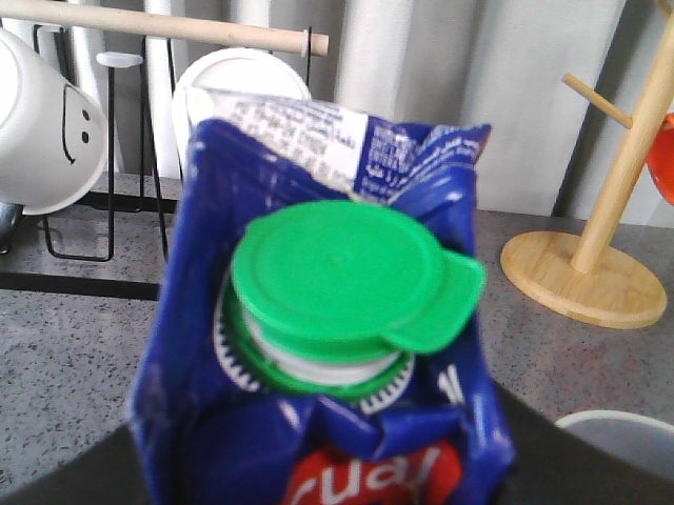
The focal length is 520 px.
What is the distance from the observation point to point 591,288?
0.415 meters

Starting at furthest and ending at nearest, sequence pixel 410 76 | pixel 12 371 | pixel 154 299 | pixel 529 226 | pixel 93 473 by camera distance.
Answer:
pixel 529 226 > pixel 410 76 > pixel 154 299 > pixel 12 371 > pixel 93 473

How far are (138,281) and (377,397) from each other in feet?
1.084

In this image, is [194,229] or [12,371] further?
[12,371]

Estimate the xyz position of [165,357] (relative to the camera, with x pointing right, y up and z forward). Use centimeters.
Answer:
(-2.2, -1.6, 6.5)

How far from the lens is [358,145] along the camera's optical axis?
3.53 inches

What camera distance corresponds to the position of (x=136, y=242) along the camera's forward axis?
0.414 m

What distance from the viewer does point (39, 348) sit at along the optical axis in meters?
0.311

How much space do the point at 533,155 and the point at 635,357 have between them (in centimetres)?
22.3

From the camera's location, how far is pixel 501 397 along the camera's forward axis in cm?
8.4

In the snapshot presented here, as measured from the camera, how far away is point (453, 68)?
0.493 metres

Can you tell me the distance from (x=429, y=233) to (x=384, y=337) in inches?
0.75

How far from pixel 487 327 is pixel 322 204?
13.51 inches

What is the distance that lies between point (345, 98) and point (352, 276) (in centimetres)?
43.2

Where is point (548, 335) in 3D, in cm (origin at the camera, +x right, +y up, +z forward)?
(15.8, -8.0, 39.1)

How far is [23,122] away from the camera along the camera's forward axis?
26.8 centimetres

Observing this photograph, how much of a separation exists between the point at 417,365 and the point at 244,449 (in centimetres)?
2.7

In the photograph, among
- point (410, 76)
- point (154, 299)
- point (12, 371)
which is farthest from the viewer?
point (410, 76)

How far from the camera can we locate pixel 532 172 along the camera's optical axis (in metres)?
0.532

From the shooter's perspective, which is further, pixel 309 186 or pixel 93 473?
pixel 309 186

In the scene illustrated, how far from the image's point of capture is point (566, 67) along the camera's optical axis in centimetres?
46.8

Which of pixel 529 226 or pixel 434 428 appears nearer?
pixel 434 428

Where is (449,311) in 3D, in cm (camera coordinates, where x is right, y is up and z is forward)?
(1.5, -1.1, 6.8)
